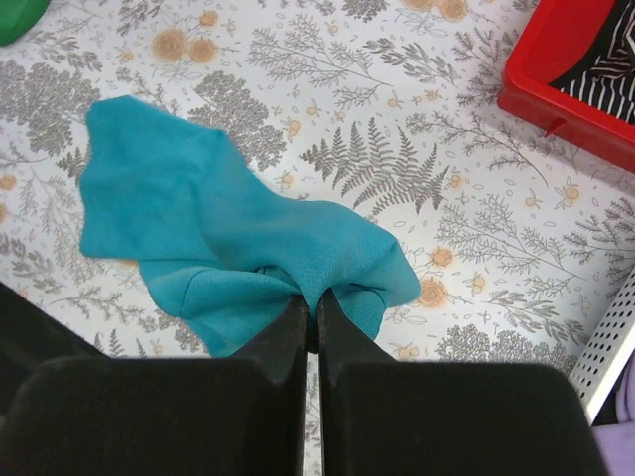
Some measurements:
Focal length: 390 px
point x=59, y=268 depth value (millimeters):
440
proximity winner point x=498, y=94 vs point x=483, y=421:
point x=483, y=421
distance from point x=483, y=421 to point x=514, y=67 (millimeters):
377
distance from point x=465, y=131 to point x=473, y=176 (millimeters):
48
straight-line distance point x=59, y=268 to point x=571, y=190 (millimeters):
562
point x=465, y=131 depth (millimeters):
409
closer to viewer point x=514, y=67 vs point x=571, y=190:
point x=514, y=67
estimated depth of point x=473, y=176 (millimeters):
405
